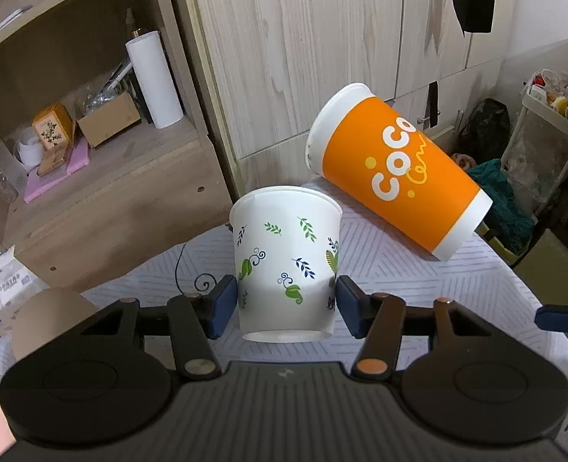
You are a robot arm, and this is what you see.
Operator: How far is the white leaf-print cup at (286,262) from me, looking through this camera? Roughly is fine.
Robot: 6 inches
Operator: Report the depth value at the spot at pixel (57,239). Roughly is fine.
Robot: 16 inches
Operator: how far apart the white leaf-print cup at (286,262) and the spot at pixel (415,153)
Roughly is fine.
Robot: 4 inches
Operator: Give the depth of the spot at pixel (376,215) relative to the camera. Roughly is fine.
Robot: 9 inches
Operator: Could you estimate how much farther the spot at pixel (466,37) is from the camera than the spot at pixel (415,153)? Roughly is fine.
Robot: 15 inches
